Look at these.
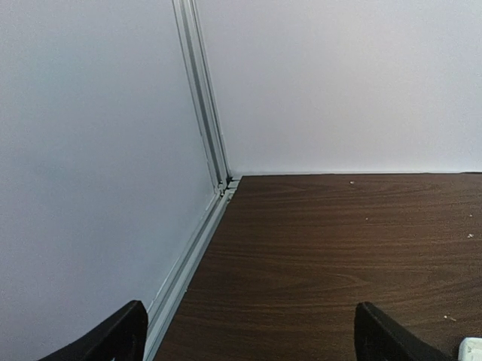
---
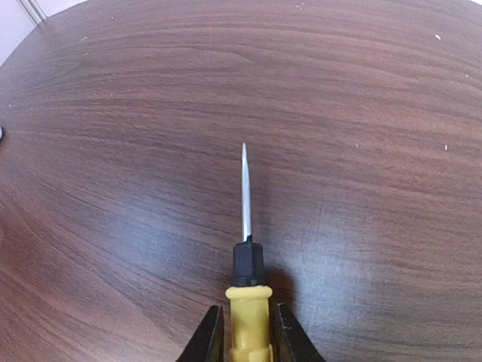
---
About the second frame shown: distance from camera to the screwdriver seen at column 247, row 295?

Looks like 8.5 cm.

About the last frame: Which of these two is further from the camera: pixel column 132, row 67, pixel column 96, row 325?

Pixel column 132, row 67 lies farther out.

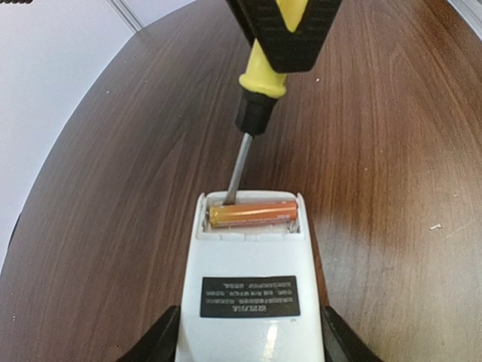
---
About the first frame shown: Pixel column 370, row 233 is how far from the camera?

The camera is 29.5 cm from pixel column 370, row 233.

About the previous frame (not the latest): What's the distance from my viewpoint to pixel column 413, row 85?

Depth: 14.6 cm.

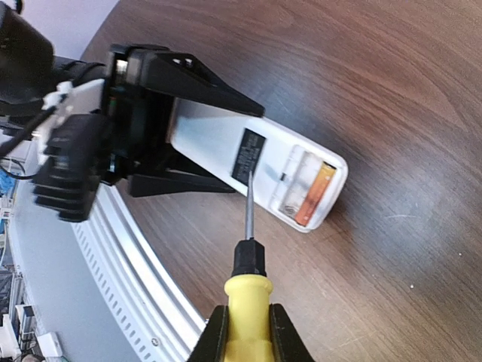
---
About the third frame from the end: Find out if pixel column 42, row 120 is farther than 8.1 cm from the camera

Yes.

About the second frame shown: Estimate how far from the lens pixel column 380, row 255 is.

I'd say 10.6 cm.

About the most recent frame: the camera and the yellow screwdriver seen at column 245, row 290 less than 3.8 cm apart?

No.

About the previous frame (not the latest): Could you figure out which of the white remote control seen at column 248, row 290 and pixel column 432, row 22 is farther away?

That would be pixel column 432, row 22.

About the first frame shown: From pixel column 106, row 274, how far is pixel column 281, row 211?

About 24.9 cm.

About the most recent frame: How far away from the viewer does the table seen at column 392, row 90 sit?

It's about 16.8 cm away.

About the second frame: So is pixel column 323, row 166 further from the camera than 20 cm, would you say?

No.

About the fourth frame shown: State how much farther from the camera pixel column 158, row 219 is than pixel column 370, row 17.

It's 7.5 cm deeper.

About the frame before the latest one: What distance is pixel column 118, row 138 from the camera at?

Approximately 27.8 cm.

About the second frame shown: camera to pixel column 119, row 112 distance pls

17.5 cm, roughly.

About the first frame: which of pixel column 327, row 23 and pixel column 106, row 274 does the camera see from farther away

Probably pixel column 327, row 23.

